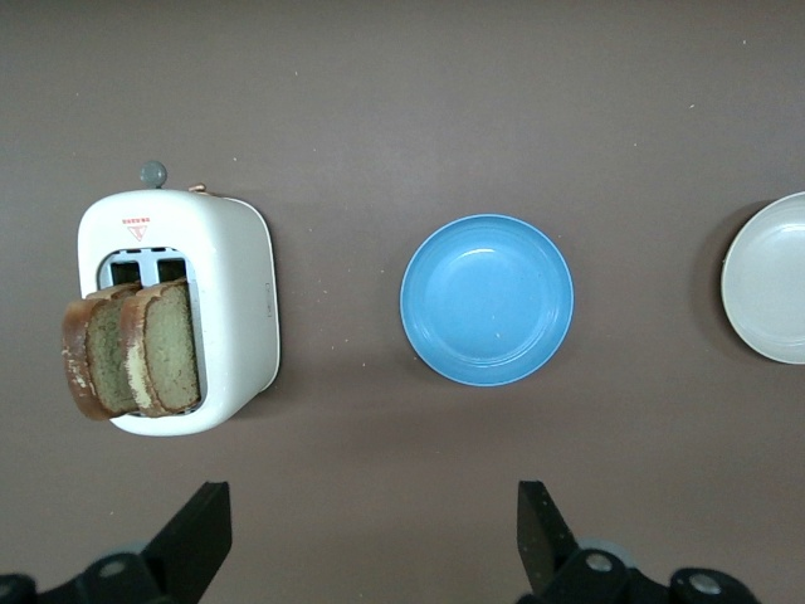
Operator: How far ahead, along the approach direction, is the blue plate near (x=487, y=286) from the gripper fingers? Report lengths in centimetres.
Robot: Projected onto the approach axis, the distance from the fingertips to the blue plate comes to 41.5 cm.
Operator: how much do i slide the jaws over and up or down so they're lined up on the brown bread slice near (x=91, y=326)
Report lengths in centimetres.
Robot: The gripper is lined up with the brown bread slice near (x=91, y=326) once it moves 22.7 cm to the left and 3.1 cm up.
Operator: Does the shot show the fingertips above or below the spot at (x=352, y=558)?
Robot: The fingertips appear above the spot at (x=352, y=558) in the shot.
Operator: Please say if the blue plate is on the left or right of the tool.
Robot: For alignment with the blue plate, the direction of travel is right.
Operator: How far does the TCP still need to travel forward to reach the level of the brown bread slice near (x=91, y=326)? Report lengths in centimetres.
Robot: Looking down the gripper's axis, the fingertips are behind the brown bread slice near (x=91, y=326) by 20.2 cm.
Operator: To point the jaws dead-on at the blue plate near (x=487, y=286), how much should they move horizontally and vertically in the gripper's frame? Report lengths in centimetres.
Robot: To center the blue plate near (x=487, y=286) on the tool axis, the gripper moves 10.4 cm to the right and 5.2 cm up.
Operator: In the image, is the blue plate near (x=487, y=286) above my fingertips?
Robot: Yes.
